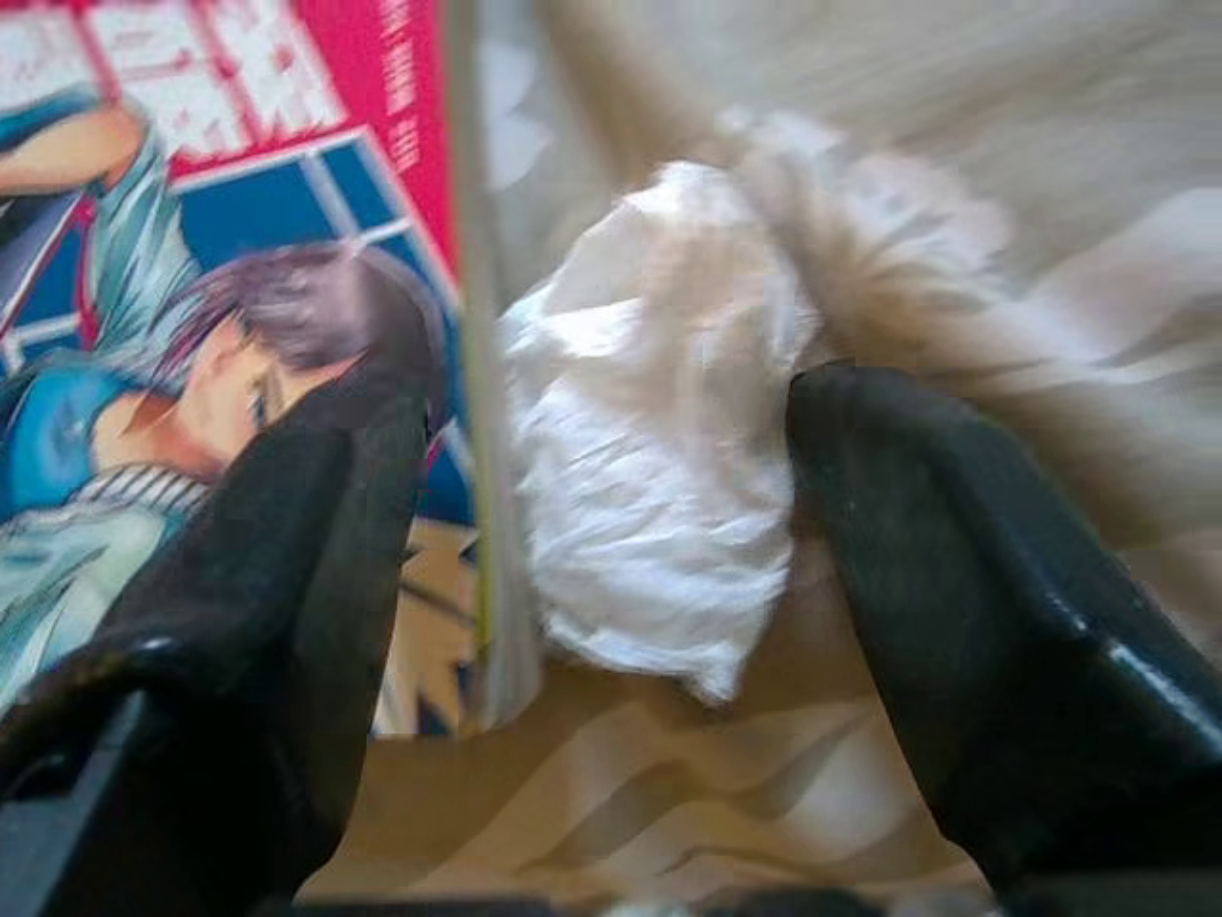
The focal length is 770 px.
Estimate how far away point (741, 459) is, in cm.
9.8
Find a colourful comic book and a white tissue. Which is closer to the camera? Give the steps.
Colourful comic book: pixel (218, 161), depth ≈ 12.5 cm
White tissue: pixel (652, 358), depth ≈ 10.1 cm
Depths: 10.1 < 12.5
Closer: white tissue
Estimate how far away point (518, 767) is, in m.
0.12
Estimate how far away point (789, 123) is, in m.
0.11
